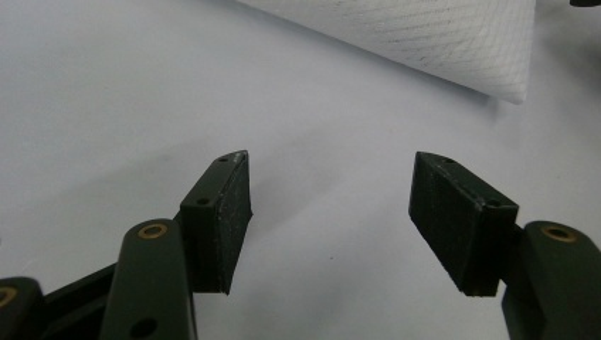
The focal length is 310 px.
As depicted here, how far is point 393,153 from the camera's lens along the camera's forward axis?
16.1 cm

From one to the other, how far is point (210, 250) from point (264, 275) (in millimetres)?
56

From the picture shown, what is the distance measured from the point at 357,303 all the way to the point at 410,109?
0.109m

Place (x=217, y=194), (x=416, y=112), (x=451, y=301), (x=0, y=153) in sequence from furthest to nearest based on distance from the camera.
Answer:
1. (x=416, y=112)
2. (x=451, y=301)
3. (x=0, y=153)
4. (x=217, y=194)

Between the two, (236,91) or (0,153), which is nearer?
(0,153)

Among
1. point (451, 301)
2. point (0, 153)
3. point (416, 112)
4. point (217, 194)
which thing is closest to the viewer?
point (217, 194)

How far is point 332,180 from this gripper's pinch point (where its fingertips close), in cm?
3.4

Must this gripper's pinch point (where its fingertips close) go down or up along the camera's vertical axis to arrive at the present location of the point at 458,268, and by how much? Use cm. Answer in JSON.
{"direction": "down", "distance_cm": 2.3}

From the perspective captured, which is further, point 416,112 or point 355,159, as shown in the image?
point 416,112

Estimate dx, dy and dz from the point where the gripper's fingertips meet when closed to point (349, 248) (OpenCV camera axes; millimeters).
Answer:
(12, 33, 25)

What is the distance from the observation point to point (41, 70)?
0.398 feet

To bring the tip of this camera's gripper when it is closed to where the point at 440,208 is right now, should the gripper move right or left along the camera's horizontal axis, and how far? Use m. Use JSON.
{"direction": "right", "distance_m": 0.030}

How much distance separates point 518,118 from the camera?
204mm

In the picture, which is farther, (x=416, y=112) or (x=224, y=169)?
(x=416, y=112)

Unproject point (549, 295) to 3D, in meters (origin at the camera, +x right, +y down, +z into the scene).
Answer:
(0.044, 0.022, 0.054)

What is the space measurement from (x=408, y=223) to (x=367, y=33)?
3.96 inches

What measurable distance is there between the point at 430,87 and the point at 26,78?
0.199m

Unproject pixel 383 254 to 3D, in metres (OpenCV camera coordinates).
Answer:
(0.038, 0.038, 0.141)

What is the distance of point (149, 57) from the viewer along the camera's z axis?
13.7 cm

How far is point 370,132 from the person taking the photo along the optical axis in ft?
0.529

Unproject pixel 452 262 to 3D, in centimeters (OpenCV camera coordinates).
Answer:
(4.0, 2.4, 8.0)

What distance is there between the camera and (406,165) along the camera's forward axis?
0.530ft

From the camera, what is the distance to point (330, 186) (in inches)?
5.67

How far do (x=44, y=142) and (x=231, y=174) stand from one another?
82mm

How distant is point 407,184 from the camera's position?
0.158 meters

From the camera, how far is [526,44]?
0.594 ft
